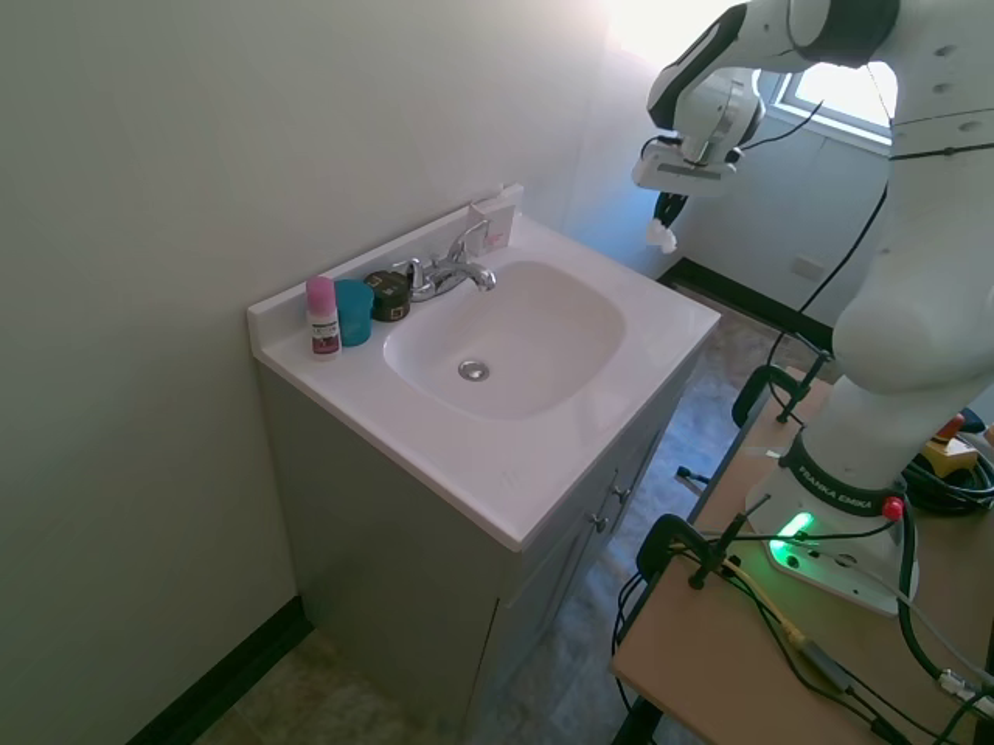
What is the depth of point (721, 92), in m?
0.942
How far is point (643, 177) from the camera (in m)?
1.116
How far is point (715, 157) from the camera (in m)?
1.093
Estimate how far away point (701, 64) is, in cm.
85.0
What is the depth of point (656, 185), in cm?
113.2
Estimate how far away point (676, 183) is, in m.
1.139
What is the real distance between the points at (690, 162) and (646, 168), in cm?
8.0
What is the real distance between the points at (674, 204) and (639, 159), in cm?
12.5
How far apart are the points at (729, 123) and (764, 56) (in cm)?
17.1
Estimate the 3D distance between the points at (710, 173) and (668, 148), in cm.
10.3
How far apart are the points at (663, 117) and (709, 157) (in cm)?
17.3
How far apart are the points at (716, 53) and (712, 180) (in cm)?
35.4
